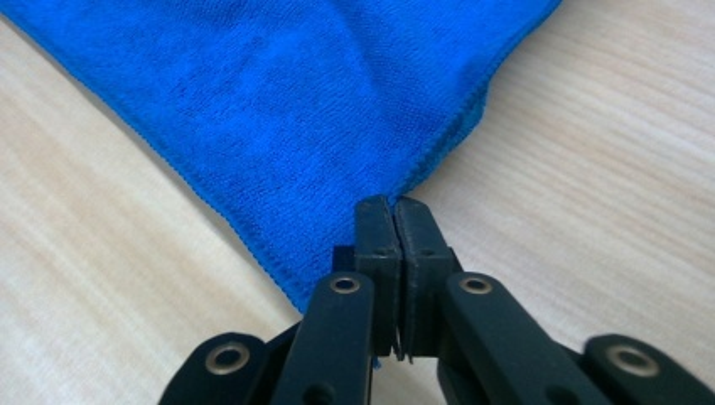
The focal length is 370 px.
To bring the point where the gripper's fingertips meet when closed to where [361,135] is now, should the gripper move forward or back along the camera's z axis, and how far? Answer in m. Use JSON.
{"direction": "forward", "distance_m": 0.026}

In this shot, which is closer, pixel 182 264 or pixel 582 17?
pixel 182 264

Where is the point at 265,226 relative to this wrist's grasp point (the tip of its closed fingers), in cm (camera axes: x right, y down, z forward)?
(-4.0, 0.2, 1.1)

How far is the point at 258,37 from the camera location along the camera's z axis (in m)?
0.167

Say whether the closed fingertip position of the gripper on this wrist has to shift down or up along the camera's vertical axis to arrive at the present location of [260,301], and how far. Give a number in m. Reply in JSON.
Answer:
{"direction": "down", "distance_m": 0.028}

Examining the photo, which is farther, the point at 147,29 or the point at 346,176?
the point at 147,29

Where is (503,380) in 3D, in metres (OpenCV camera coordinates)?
(0.019, 0.024, 0.048)

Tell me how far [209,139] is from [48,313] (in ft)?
0.281

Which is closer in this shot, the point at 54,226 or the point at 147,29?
the point at 54,226

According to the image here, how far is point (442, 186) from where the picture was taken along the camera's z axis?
0.136 m

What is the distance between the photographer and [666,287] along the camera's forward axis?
121 millimetres

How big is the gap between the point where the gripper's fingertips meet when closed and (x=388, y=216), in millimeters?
19

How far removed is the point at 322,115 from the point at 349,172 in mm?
30

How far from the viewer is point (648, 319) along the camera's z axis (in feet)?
0.386

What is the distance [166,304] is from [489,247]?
0.117 meters

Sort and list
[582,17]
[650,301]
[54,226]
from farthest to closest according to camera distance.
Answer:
[582,17], [54,226], [650,301]

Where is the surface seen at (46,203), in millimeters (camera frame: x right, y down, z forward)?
(-127, 1, 149)

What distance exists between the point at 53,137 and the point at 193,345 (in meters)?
0.116

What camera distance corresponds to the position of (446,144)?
13.0cm

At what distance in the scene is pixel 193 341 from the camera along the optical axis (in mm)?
126

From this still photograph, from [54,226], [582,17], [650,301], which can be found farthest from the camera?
[582,17]

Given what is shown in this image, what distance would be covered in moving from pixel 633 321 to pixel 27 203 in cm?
23.0

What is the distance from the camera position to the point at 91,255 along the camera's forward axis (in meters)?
0.139

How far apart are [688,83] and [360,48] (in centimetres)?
13.7

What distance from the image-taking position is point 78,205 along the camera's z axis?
0.484 feet

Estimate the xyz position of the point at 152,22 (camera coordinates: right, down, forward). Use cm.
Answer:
(-9.9, -8.7, 17.7)

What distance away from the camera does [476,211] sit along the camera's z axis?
0.445ft
